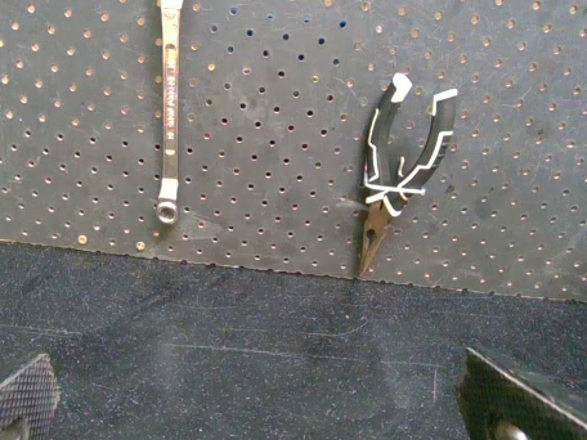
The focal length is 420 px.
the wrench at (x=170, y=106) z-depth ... 303 mm.
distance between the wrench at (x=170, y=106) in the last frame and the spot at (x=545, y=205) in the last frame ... 316 mm.
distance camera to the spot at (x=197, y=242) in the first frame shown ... 366 mm.
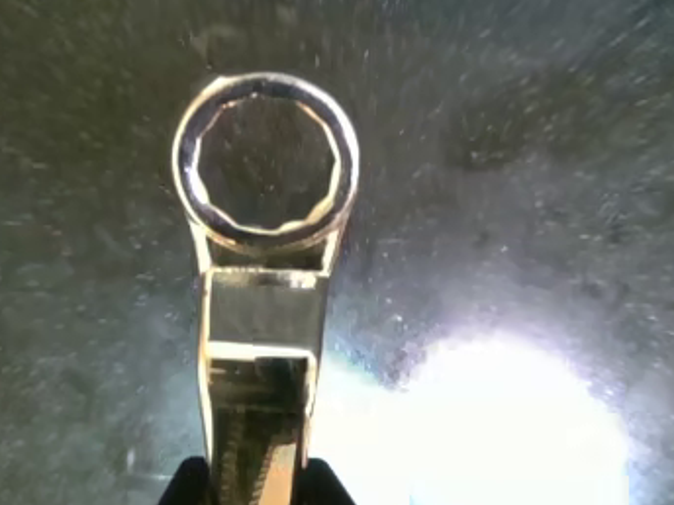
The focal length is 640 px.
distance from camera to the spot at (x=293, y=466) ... 83 mm.
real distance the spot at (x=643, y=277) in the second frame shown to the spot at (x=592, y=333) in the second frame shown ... 31 mm.
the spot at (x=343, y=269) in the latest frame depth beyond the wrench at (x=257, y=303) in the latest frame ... 193 mm.
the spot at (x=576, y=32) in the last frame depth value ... 277 mm.
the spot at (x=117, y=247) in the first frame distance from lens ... 362 mm.
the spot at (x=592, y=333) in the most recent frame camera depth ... 281 mm.
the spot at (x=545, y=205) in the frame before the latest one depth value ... 372 mm.
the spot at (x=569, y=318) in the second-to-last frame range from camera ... 392 mm.
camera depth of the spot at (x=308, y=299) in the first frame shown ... 358 mm.
